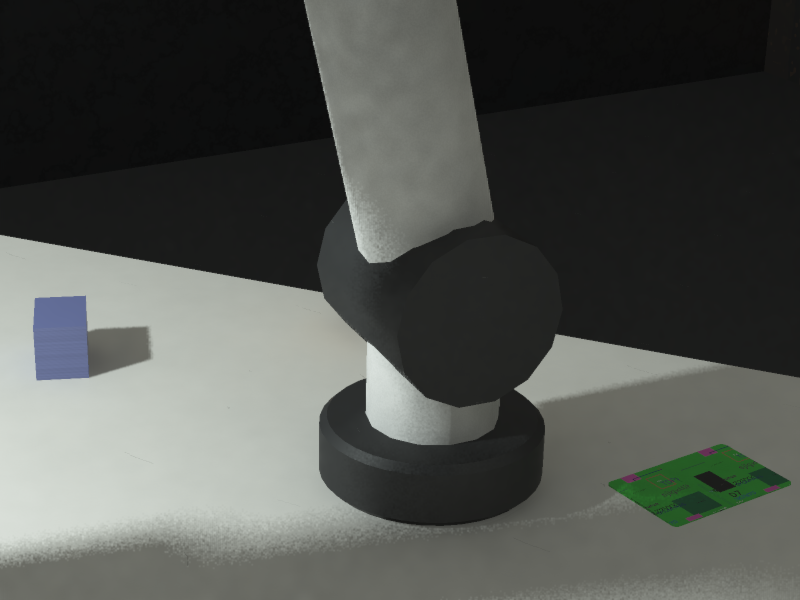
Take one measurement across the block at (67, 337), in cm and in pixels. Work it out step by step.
Real size: about 3.1 cm
Edges: (34, 339), (87, 336)
Size in pixels = sqrt((87 - 34)^2 + (339 - 336)^2) = 53 px
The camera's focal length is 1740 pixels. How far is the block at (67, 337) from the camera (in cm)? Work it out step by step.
Depth = focal length * real size / size in pixels = 1740 * 3.1 / 53 = 101.8 cm
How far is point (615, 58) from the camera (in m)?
4.311
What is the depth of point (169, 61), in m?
3.696
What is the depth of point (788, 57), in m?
4.492
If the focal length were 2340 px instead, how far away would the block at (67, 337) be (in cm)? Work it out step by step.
Depth = focal length * real size / size in pixels = 2340 * 3.1 / 53 = 136.9 cm
